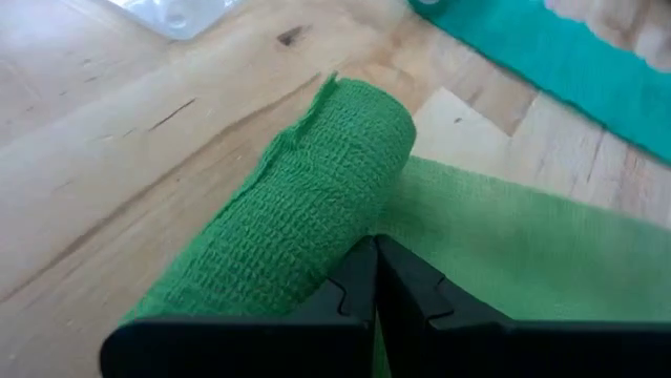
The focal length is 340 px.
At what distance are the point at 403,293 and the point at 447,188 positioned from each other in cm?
8.6

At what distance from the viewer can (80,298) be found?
0.10 meters

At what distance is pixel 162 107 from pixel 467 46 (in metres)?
0.17

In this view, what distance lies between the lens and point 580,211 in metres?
0.16

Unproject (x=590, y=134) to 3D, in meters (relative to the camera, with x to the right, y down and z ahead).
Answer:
(0.147, -0.031, 0.193)

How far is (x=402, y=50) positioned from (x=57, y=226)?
0.17 m

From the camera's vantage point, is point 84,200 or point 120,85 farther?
point 120,85

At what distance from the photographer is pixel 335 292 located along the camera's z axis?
6.7cm

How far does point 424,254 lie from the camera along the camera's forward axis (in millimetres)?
130

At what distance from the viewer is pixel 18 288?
9.3 cm

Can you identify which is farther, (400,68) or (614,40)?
(614,40)

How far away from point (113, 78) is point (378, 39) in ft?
0.42

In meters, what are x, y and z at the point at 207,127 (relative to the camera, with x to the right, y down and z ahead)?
(-0.050, -0.024, 0.132)

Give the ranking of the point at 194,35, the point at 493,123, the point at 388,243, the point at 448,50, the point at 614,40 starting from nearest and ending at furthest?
the point at 388,243, the point at 194,35, the point at 493,123, the point at 448,50, the point at 614,40

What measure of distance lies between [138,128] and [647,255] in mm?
227

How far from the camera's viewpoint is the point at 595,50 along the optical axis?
0.24 m

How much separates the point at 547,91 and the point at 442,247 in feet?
0.45

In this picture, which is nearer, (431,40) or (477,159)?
(477,159)

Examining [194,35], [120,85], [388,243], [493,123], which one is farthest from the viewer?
[493,123]

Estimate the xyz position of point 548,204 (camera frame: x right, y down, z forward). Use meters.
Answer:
(0.099, 0.007, 0.156)

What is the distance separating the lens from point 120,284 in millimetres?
99

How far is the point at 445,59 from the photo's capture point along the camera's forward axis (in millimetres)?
193

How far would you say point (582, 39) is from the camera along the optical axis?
243 millimetres
